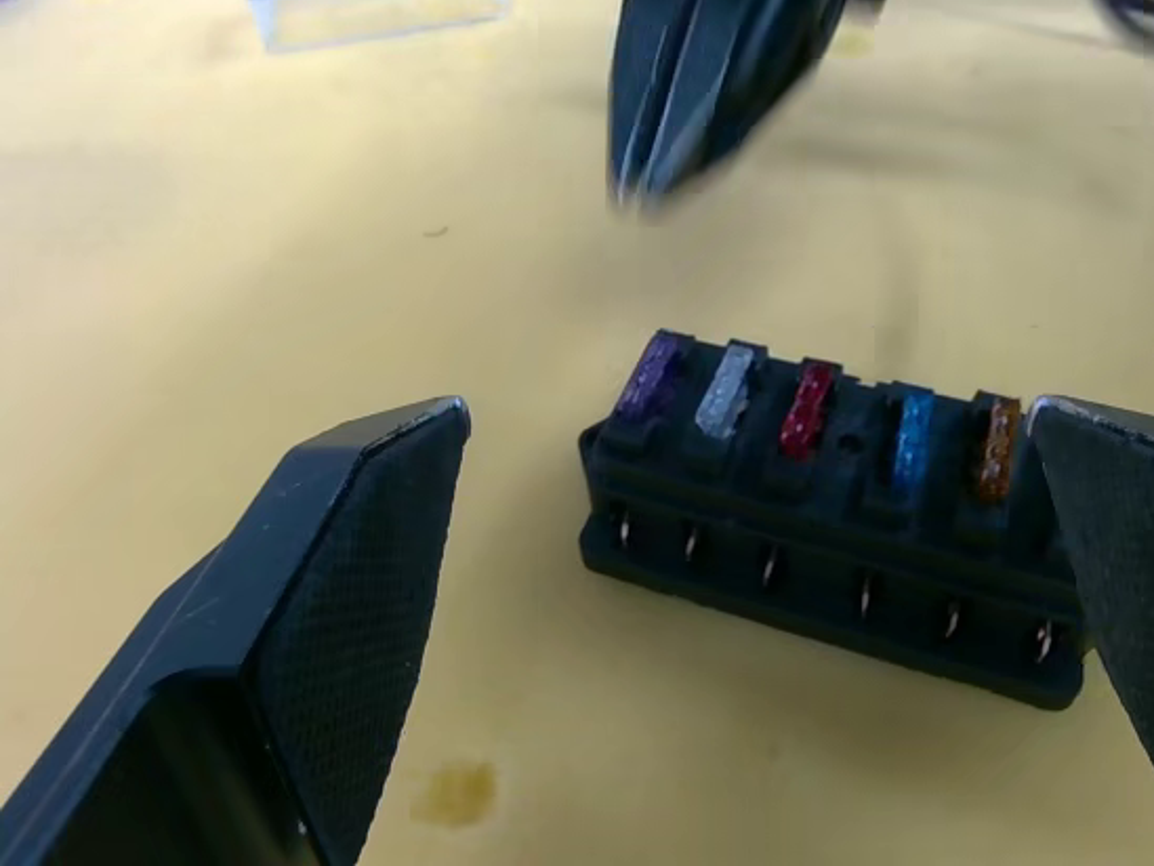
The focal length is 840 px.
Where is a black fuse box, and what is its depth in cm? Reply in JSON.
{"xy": [932, 576], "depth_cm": 14.1}
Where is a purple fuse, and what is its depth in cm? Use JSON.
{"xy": [642, 398], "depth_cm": 15.9}
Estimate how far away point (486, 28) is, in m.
0.325
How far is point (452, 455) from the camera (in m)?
0.099
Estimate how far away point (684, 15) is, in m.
0.142
